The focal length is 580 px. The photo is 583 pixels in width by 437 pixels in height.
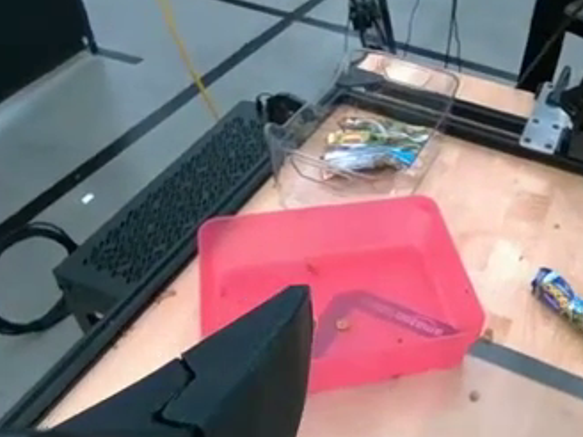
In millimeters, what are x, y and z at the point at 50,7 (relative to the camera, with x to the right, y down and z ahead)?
(-955, -855, 2491)

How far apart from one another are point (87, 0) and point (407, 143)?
284.1 centimetres

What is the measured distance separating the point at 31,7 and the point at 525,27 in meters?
2.232

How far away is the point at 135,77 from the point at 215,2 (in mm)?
774

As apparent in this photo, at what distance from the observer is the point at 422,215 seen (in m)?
0.636

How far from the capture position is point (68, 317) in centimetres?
168.8

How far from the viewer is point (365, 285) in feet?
2.069

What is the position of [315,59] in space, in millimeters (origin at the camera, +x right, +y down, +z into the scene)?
(117, -731, 2644)

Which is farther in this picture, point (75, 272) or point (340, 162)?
point (75, 272)

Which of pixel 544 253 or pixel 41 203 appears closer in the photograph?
pixel 544 253

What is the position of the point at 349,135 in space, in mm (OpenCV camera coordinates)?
(81, -113, 784)

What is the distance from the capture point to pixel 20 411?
1.777 ft

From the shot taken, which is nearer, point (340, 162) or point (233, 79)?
point (340, 162)

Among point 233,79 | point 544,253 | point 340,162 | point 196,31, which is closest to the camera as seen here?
point 544,253

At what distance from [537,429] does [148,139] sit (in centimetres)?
198.5

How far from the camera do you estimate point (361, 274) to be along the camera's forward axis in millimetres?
641

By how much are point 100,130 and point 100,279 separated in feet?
4.679

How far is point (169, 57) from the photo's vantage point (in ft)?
8.870

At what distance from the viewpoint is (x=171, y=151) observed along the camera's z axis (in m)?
2.211

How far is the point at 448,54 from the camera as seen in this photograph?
2.611m

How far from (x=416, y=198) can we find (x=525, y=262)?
0.153 metres

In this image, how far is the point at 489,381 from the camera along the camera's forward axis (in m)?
0.537

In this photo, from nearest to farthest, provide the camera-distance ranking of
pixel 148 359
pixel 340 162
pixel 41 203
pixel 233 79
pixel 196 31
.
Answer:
pixel 148 359 < pixel 340 162 < pixel 41 203 < pixel 233 79 < pixel 196 31
